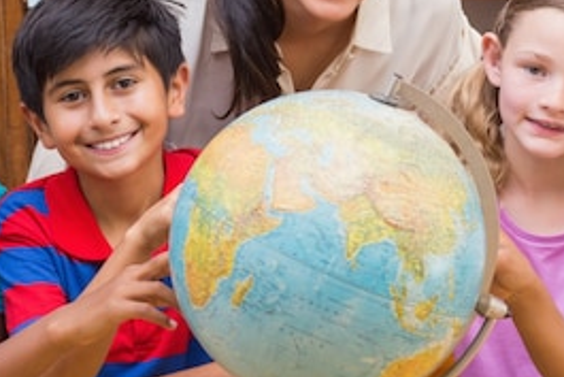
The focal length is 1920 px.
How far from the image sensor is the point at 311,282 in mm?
1849

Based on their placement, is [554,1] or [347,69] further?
[347,69]

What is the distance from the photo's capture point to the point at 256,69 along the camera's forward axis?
3114mm

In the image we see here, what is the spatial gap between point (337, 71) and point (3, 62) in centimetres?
116

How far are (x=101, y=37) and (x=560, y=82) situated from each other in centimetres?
62

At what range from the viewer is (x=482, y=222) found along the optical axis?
195 cm

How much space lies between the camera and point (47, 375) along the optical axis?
224cm

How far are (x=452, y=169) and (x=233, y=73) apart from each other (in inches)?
51.3

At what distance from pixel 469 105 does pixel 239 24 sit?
477 mm

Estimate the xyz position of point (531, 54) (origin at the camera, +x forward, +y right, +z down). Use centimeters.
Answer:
(260, 34, -18)

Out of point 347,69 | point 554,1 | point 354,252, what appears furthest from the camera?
point 347,69

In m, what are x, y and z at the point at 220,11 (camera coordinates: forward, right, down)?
(3.14, -0.10, -0.29)

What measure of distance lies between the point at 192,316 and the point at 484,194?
0.32 m

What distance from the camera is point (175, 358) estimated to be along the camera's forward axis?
2.45 metres

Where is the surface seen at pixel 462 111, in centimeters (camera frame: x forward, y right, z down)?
(280, 26, -11)

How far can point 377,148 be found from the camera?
1883 millimetres

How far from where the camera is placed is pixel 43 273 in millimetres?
2418

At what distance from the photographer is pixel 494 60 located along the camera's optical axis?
2.70 m

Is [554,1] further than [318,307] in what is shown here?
Yes

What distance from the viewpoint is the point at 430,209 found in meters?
1.88

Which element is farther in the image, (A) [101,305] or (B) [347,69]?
(B) [347,69]

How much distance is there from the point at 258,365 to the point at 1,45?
236 centimetres

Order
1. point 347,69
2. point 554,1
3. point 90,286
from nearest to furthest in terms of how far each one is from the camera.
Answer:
point 90,286, point 554,1, point 347,69
